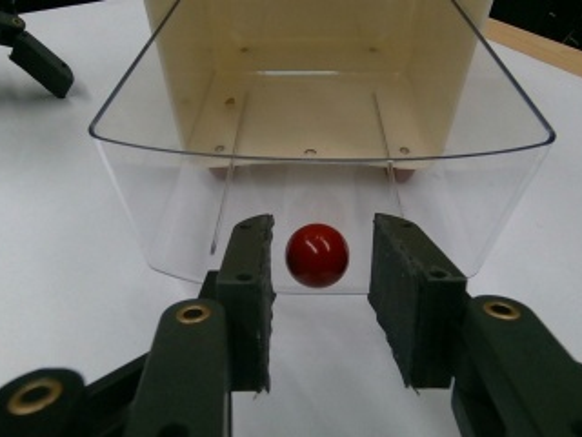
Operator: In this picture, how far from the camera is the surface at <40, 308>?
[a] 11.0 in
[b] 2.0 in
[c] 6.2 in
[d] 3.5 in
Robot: [c] 6.2 in
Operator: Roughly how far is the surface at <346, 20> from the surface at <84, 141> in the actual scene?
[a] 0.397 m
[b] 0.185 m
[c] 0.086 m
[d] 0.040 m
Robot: [b] 0.185 m
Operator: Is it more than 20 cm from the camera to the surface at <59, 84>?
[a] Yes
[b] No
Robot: [a] Yes
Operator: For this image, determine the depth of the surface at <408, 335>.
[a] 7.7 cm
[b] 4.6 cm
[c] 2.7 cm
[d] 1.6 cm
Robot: [a] 7.7 cm
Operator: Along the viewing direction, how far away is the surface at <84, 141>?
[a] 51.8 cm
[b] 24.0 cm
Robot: [b] 24.0 cm
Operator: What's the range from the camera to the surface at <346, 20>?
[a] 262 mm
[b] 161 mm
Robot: [a] 262 mm
